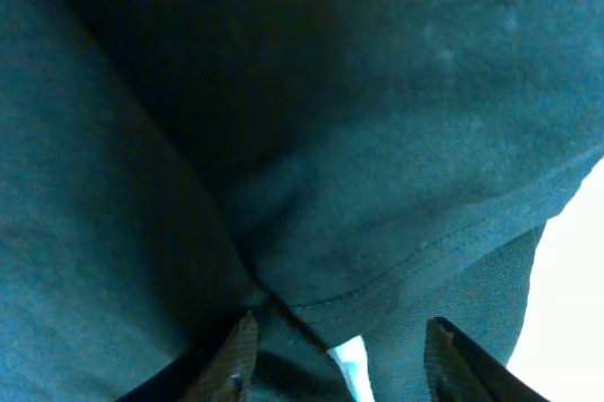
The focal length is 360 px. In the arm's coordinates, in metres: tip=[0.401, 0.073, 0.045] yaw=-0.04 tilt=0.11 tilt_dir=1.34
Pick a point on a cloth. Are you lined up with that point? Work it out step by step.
Cloth: pixel (376, 134)
Spot straight below the gripper: (339, 289)
Error right in the picture ≈ 0.010 m
Error up in the picture ≈ 0.048 m
Picture right, in the arm's axes = (cos(yaw), sin(yaw)) = (cos(-0.04), sin(-0.04)) = (0.999, -0.040)
Picture up, in the arm's axes = (-sin(yaw), cos(yaw)) = (0.040, 0.999)
Move = error right × picture right + error up × picture up = 0.010 × (0.999, -0.040) + 0.048 × (0.040, 0.999) = (0.012, 0.048) m
New position = tip + move = (0.401, 0.073) + (0.012, 0.048) = (0.413, 0.121) m
Length of the move = √(0.012² + 0.048²) = 0.049 m
Lined up (within 0.02 m)? 0.049 ≥ 0.02, so no
